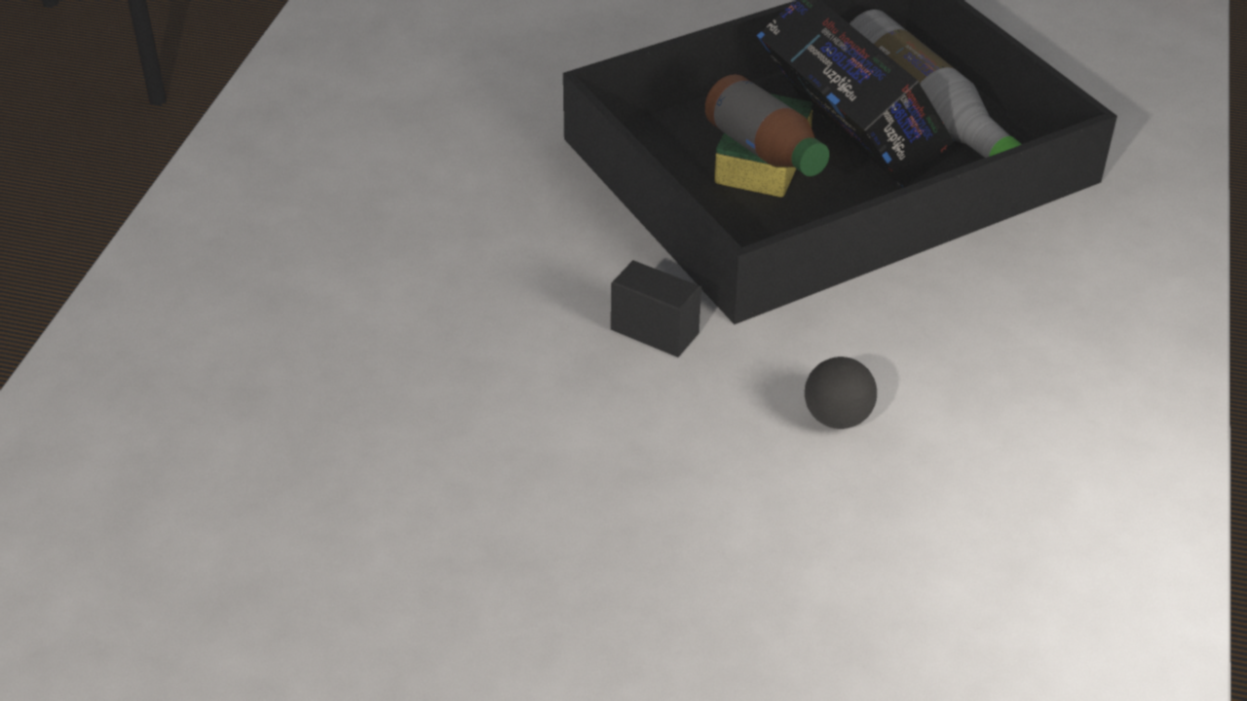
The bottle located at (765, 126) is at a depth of 1.50 meters.
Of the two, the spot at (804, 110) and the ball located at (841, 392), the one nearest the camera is the ball located at (841, 392).
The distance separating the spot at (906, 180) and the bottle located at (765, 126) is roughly 0.17 meters.
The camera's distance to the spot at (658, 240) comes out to 1.54 meters.
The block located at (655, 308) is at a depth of 1.41 meters.
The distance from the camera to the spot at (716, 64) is 1.68 meters.
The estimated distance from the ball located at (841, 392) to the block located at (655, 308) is 0.17 meters.
